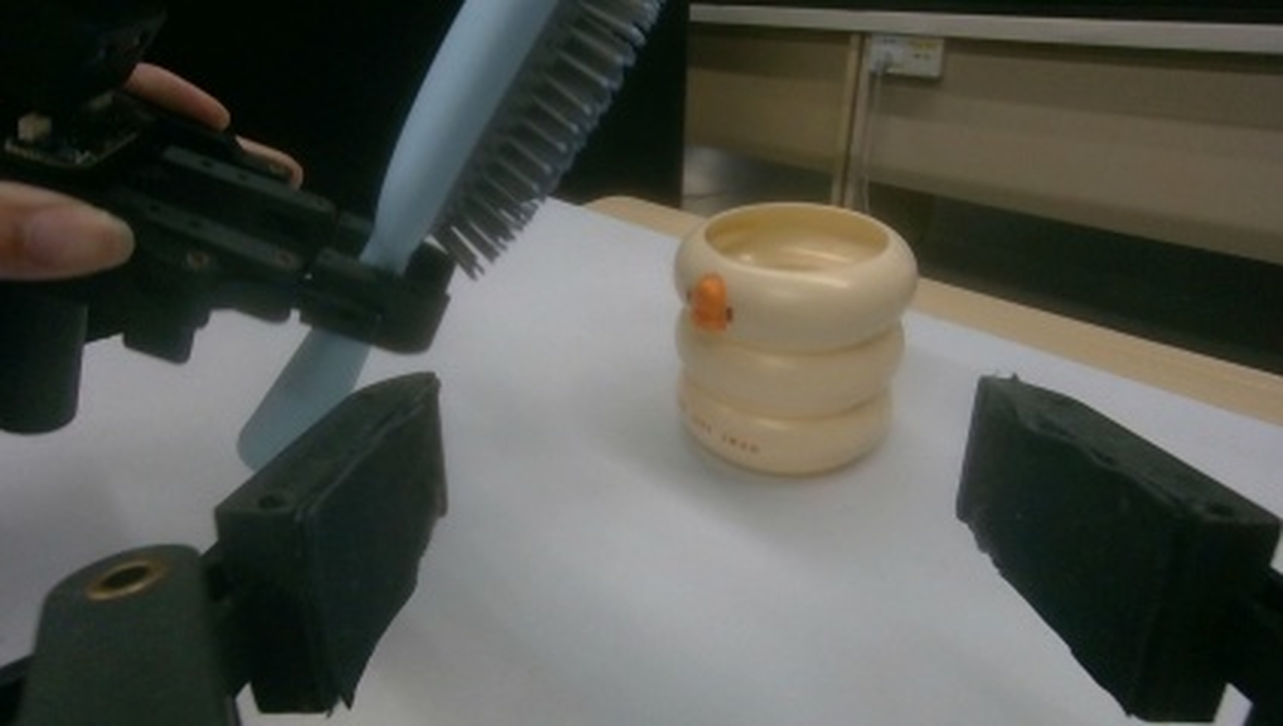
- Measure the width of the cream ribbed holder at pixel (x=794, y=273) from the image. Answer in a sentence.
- The cream ribbed holder at pixel (x=794, y=273) is approximately 9.6 centimeters in width.
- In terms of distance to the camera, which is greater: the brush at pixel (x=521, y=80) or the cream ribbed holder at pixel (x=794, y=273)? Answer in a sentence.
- Of the brush at pixel (x=521, y=80) and the cream ribbed holder at pixel (x=794, y=273), the camera is farther from the cream ribbed holder.
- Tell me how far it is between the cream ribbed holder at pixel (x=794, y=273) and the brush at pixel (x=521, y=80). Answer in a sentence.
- The Euclidean distance from the cream ribbed holder at pixel (x=794, y=273) to the brush at pixel (x=521, y=80) measures 12.9 centimeters.
